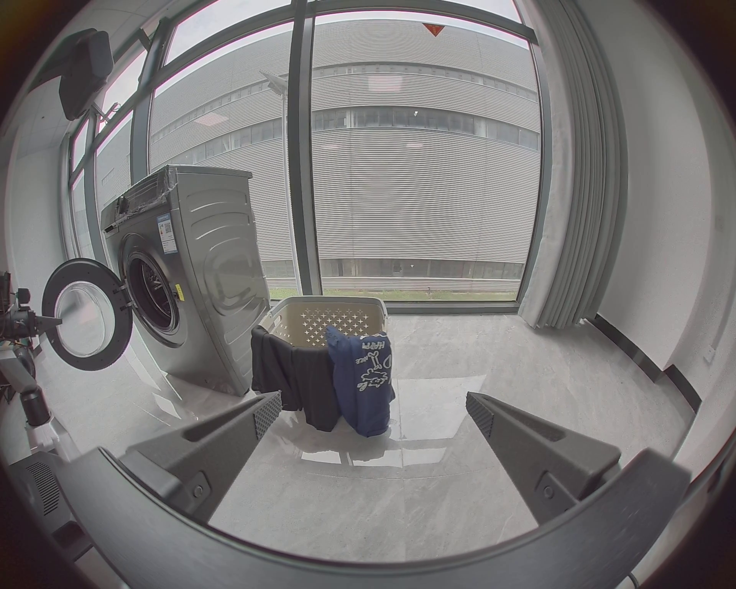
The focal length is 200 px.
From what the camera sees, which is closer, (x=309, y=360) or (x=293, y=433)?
(x=309, y=360)

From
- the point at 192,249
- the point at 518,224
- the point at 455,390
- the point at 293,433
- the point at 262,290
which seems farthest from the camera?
the point at 518,224

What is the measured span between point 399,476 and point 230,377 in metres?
0.66

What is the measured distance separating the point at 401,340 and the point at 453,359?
0.28 m

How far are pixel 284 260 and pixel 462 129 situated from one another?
1330mm

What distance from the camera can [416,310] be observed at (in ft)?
4.16

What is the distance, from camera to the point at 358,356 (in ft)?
1.51

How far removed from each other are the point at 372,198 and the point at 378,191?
54 mm

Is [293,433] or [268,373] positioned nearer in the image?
[268,373]

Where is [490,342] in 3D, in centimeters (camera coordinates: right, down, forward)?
(66.4, 26.1, 97.4)

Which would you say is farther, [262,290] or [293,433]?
[262,290]

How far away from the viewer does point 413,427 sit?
0.59 metres

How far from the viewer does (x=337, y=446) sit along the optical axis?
0.54 metres

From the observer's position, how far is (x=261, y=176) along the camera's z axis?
991mm

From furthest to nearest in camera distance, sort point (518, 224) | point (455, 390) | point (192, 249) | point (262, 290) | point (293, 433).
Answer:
point (518, 224) → point (262, 290) → point (455, 390) → point (293, 433) → point (192, 249)

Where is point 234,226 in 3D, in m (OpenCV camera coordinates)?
(-0.487, -0.248, 0.626)

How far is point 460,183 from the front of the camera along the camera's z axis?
3.273 ft

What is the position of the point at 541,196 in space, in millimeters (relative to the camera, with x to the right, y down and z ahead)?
(1107, -628, 941)

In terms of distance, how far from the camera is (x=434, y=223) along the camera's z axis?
1110 mm

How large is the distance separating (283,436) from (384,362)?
1.495 ft

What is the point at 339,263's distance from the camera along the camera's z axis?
124.0 cm

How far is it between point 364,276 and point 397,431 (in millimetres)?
903

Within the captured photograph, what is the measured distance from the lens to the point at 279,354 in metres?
0.50
